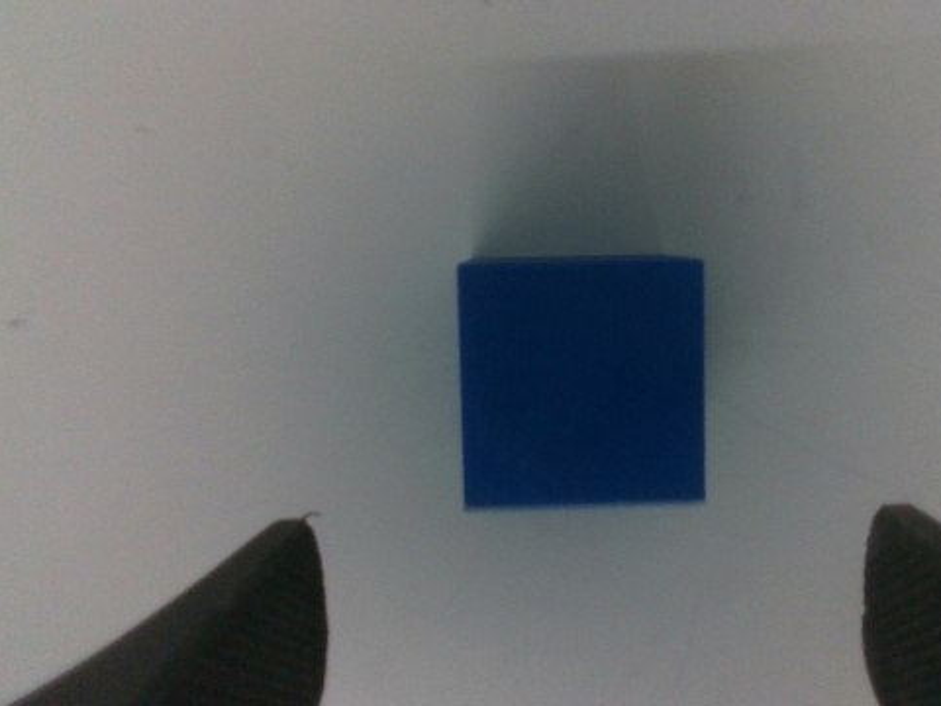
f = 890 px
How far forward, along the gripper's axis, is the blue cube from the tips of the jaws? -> 7.1 cm ahead.
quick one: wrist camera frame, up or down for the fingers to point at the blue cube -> Head up to aim at the blue cube.
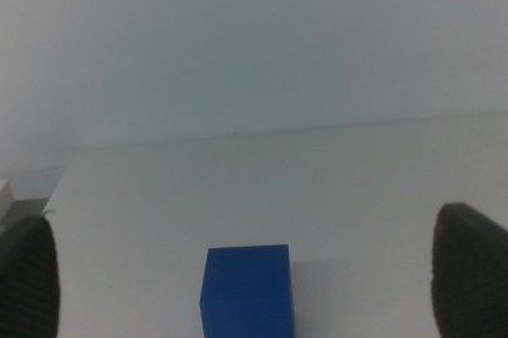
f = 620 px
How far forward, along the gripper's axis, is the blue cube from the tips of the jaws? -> 17.3 cm ahead.
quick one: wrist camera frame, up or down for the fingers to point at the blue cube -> Head down to aim at the blue cube.
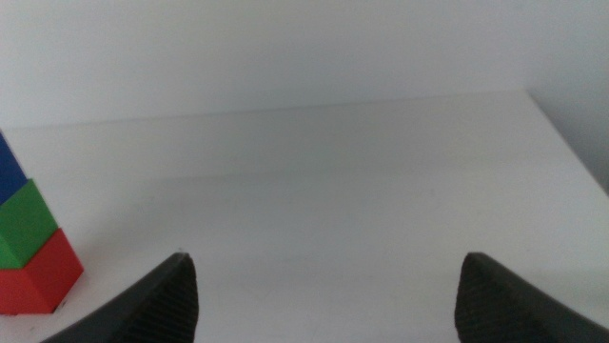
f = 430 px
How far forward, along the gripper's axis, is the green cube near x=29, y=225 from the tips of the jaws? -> 20.3 cm ahead.
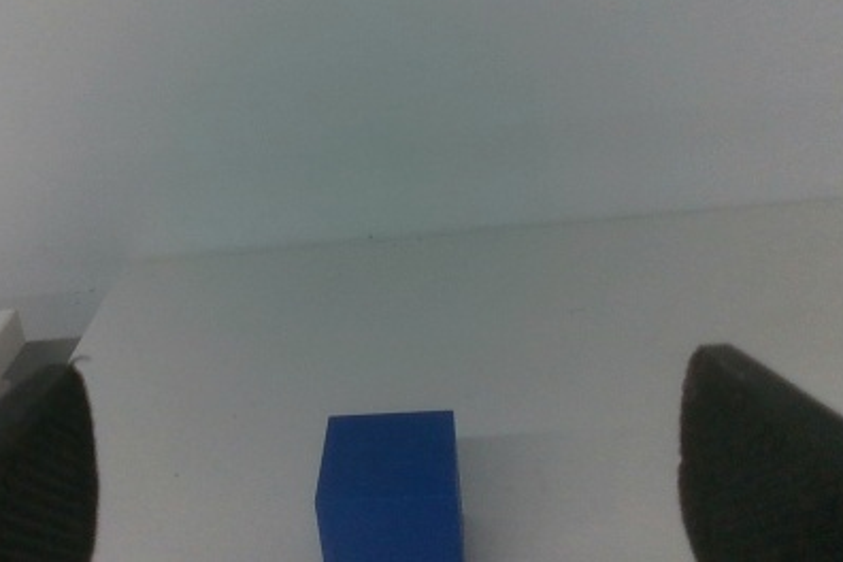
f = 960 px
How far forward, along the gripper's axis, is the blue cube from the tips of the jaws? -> 17.4 cm ahead.
